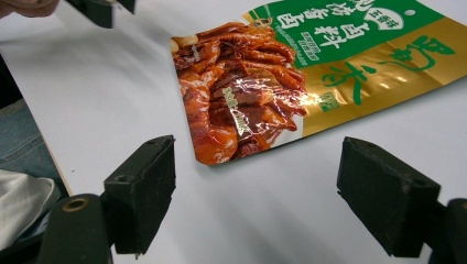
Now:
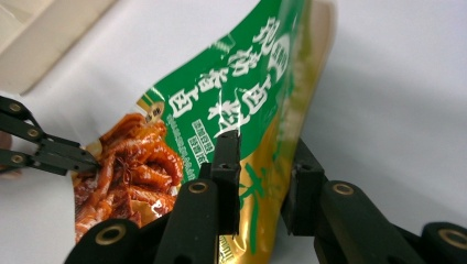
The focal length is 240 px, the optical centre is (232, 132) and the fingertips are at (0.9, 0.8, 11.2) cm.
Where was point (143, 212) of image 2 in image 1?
[261, 74]
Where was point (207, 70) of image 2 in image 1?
[309, 7]
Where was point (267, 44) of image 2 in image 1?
[362, 5]
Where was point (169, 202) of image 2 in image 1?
[284, 70]
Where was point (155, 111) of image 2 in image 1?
[264, 21]
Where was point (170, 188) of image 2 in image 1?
[284, 63]
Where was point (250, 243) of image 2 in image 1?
[354, 100]
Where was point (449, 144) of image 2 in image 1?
out of view
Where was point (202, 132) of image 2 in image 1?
[310, 39]
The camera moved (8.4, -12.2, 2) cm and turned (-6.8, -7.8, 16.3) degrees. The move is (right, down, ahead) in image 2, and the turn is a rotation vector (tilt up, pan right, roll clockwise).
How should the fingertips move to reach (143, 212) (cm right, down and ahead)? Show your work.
Match in image 1: (261, 74)
Lens distortion: small
With the camera's turn undone = (261, 74) rotated by (6.8, 7.8, -16.3) degrees = (273, 30)
Disparity in y = 30 - 212 = -182 px
Pixels from centre = 30 - 132 = -102 px
Depth = (focal length × move down - pixels from centre × move ahead) / disparity = (240 × (-12.2) - (-102) × 2) / (-182) = (-2928 - (-204)) / (-182) = -2724 / (-182) = 15.0 cm
Right of the camera = (x - centre x) × depth / focal length = (143 - 232) × 15.0 / 240 = -5.6 cm
Down from the camera = (y - centre y) × depth / focal length = (212 - 132) × 15.0 / 240 = 5.0 cm
Offset = (right, down, depth) - fingertips = (-5.6, 5.0, 15.0) - (0.9, 0.8, 11.2) = (-6.5, 4.2, 3.8) cm
If I closed now, would that point be between the fingertips? no
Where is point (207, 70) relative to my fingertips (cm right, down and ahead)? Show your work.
Match in image 1: (309, 7)
Lens distortion: small
With the camera's turn undone = (309, 7) rotated by (6.8, 7.8, -16.3) degrees = (306, -63)
Disparity in y = -63 - 70 = -133 px
Pixels from centre = -63 - 132 = -195 px
Depth = (focal length × move down - pixels from centre × move ahead) / disparity = (240 × (-12.2) - (-195) × 2) / (-133) = (-2928 - (-390)) / (-133) = -2538 / (-133) = 19.1 cm
Right of the camera = (x - centre x) × depth / focal length = (207 - 232) × 19.1 / 240 = -2.0 cm
Down from the camera = (y - centre y) × depth / focal length = (70 - 132) × 19.1 / 240 = -4.9 cm
Offset = (right, down, depth) - fingertips = (-2.0, -4.9, 19.1) - (0.9, 0.8, 11.2) = (-2.9, -5.7, 7.9) cm
If I closed now, would that point be between the fingertips? no
